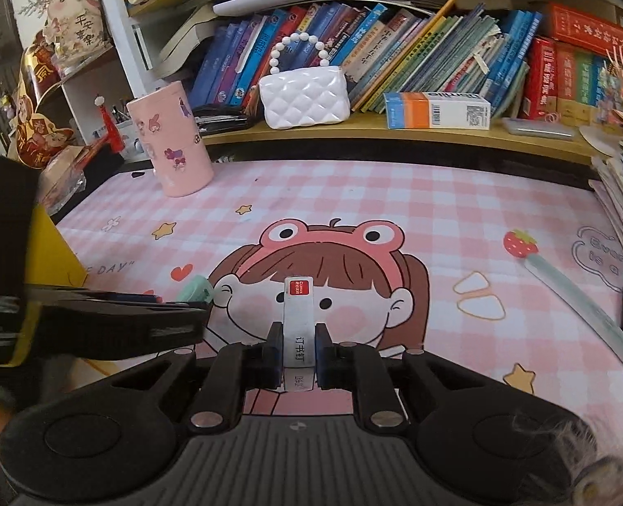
Need depth of the point at (215, 245) from the camera. Answer: about 32.6 cm
i need the depth for the small white staple box Answer: about 13.5 cm
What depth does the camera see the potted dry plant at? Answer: This image doesn't seem to have a potted dry plant in it.
